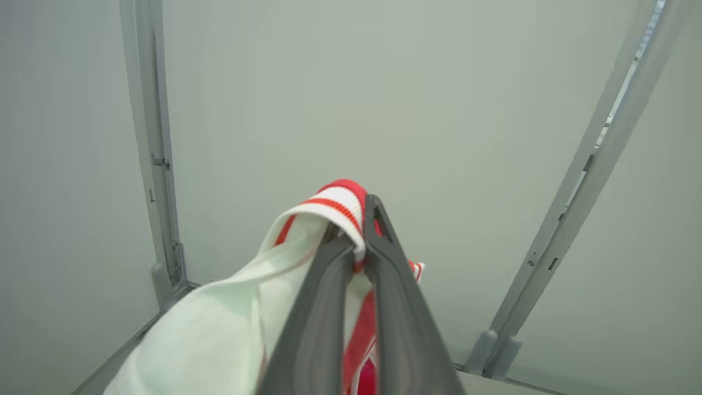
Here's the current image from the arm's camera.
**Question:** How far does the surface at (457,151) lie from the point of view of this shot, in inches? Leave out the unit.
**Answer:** 22.6

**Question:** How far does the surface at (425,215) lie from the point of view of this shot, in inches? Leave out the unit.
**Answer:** 25.1

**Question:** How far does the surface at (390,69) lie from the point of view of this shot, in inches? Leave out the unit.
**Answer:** 21.4

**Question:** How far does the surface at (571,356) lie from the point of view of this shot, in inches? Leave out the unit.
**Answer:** 27.0

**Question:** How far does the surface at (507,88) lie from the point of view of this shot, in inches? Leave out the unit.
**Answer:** 20.2

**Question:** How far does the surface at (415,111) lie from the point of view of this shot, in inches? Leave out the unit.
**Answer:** 22.2

